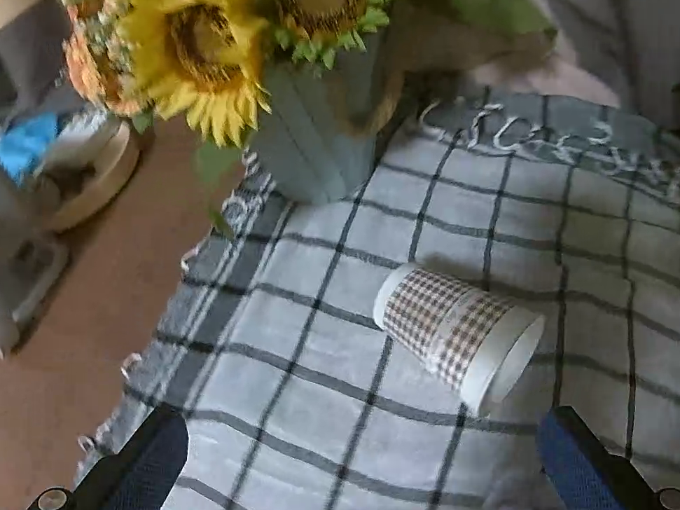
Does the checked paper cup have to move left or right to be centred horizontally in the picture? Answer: Left
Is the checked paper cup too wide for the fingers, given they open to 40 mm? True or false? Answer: True
